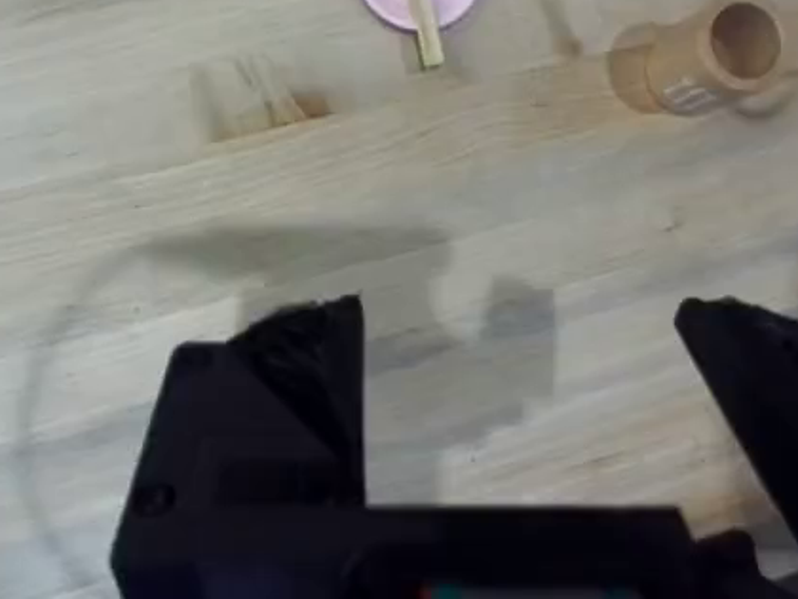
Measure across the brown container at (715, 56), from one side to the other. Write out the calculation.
Actual span: about 5.5 cm
Edge pixels: (698, 13), (732, 102)
Span in the image = sqrt((732 - 698)^2 + (102 - 13)^2) = 95 px
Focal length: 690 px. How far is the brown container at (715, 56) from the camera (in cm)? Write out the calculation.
Depth = focal length * actual span / span in the image = 690 * 5.5 / 95 = 39.9 cm
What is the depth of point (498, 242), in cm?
42.9
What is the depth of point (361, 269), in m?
0.417
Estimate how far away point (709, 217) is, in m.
0.449
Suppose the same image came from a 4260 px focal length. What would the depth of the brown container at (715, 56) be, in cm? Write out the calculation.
Depth = focal length * actual span / span in the image = 4260 * 5.5 / 95 = 246.6 cm
